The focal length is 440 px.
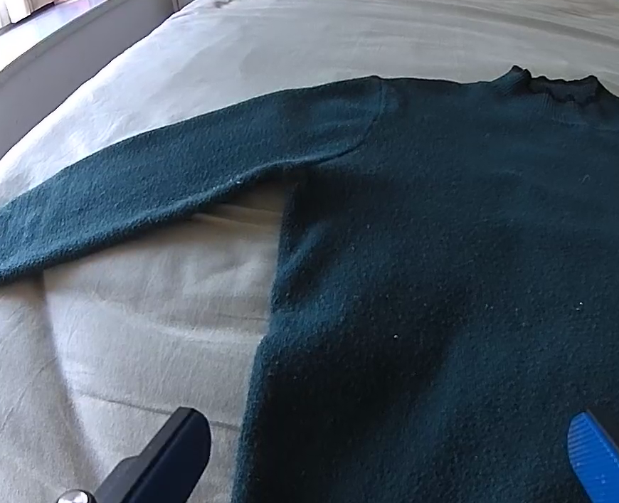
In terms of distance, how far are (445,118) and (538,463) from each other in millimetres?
287

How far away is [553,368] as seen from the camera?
0.18 metres

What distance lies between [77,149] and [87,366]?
26.7 cm

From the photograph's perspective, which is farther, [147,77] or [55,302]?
[147,77]

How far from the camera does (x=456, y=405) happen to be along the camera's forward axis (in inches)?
7.01

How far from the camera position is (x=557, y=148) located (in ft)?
1.03

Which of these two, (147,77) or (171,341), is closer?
(171,341)

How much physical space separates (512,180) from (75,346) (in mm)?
314

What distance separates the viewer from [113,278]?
0.27 meters

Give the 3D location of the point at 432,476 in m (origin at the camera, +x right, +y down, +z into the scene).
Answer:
(0.048, 0.093, 0.158)

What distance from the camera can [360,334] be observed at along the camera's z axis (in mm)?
207

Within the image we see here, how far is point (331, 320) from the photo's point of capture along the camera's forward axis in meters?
0.22

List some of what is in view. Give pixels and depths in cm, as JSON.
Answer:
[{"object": "bed", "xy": [387, 25], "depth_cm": 54.0}, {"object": "dark teal long-sleeved sweater", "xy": [494, 246], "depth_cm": 24.2}]

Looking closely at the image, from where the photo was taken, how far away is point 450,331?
0.671ft

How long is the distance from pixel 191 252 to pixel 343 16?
0.49 m

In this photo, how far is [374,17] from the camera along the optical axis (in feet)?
1.89

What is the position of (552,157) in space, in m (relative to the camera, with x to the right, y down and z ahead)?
(0.191, -0.079, 0.305)

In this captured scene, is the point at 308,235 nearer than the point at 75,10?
Yes
